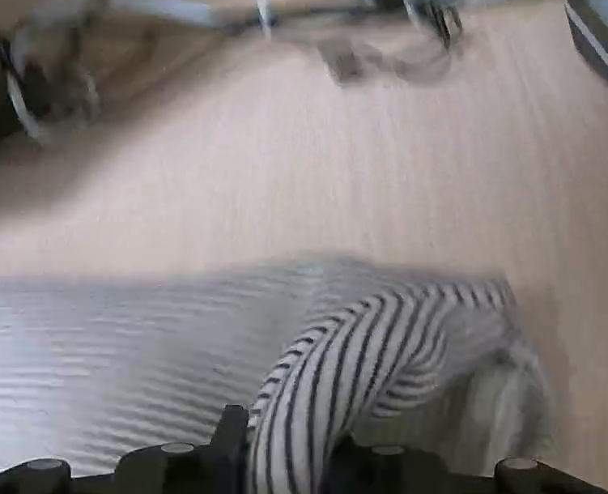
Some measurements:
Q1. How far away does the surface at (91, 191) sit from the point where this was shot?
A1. 35.1 centimeters.

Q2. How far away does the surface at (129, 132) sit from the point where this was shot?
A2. 38.8 centimeters.

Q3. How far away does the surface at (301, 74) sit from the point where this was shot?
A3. 38.4 centimeters.

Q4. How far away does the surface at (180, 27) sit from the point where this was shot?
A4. 42.9 centimeters.

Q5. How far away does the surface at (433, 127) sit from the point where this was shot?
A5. 31.8 centimeters.

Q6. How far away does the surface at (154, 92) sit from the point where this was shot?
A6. 41.6 centimeters.

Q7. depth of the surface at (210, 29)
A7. 41.9 centimeters.

